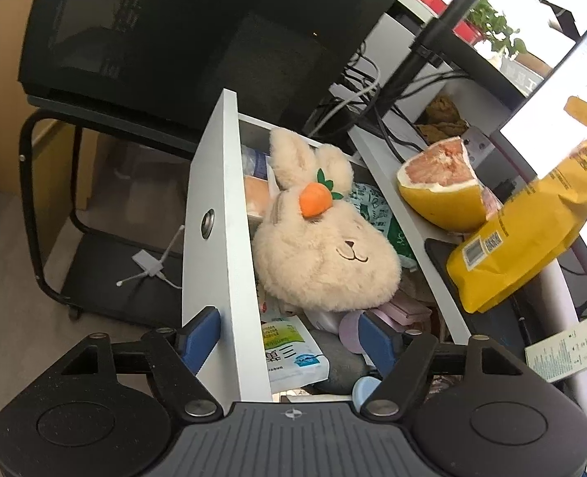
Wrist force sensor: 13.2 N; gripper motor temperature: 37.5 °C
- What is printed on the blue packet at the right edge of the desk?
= The packet at the right edge of the desk is yellow, not blue, and a barcode is printed on it.
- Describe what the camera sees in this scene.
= A white drawer is pulled open beneath a desk, filled with packets, small items and a plush animal. Cut citrus fruit, cables and a bright package sit on the desk above, and a black metal stand is on the floor to the left. The dark gripper fingers show at the bottom of the view.
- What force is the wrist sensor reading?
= 13.2 N
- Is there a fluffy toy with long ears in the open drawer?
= Yes, a fluffy cream toy with long ears is lying in the drawer.
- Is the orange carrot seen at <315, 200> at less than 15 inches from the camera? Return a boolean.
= True
